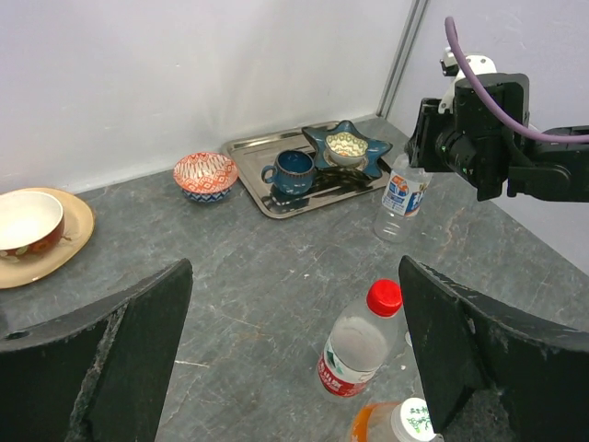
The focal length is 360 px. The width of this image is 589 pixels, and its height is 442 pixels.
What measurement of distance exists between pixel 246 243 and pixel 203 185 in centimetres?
15.7

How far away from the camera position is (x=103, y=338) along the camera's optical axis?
82 millimetres

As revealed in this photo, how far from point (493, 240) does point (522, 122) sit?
42.6cm

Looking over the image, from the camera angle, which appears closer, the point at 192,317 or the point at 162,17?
the point at 192,317

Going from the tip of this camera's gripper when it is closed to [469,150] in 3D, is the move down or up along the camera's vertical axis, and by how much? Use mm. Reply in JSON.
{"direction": "up", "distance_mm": 100}

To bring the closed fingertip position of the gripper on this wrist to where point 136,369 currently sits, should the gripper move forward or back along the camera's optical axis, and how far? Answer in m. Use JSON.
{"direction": "back", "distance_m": 0.051}

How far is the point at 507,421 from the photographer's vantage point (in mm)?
75

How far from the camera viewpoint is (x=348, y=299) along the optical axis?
0.58 m

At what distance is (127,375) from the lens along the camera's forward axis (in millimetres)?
93

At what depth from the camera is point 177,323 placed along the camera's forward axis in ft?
0.43

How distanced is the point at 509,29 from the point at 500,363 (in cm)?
86.1

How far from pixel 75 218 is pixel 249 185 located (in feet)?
1.02

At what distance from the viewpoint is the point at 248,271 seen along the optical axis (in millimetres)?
594

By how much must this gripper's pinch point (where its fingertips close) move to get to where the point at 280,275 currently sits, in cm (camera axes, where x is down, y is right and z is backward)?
(7.0, -3.1, -44.8)

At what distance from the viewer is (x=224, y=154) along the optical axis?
79.1 centimetres

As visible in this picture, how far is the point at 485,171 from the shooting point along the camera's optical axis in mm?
402

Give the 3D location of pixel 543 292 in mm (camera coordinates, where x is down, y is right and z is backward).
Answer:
(128, 447, -655)

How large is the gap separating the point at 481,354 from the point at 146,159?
2.460 ft

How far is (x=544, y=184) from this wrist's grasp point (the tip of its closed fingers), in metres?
0.33

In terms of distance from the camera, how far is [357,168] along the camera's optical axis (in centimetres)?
79.7

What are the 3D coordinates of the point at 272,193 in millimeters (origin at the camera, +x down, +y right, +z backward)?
(-57, -55, -726)

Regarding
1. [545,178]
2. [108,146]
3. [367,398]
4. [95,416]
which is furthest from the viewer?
[108,146]

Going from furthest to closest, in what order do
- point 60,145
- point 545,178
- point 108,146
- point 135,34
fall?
point 108,146 → point 60,145 → point 135,34 → point 545,178

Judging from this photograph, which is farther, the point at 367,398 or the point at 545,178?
the point at 367,398

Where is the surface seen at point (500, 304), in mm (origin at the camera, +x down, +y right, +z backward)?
(23, 55, -98)

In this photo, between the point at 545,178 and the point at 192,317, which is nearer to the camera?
the point at 545,178

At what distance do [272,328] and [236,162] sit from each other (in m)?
0.39
